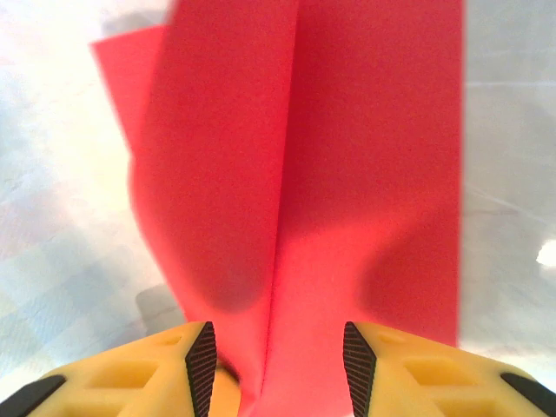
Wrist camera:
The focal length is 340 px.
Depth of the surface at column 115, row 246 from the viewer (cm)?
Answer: 13.9cm.
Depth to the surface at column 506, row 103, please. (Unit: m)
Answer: 0.067m.
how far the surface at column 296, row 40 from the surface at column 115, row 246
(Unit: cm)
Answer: 10.8cm.
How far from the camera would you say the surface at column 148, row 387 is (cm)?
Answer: 6.0cm.
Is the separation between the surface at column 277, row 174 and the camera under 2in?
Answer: No.
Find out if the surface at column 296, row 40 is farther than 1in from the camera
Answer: Yes.
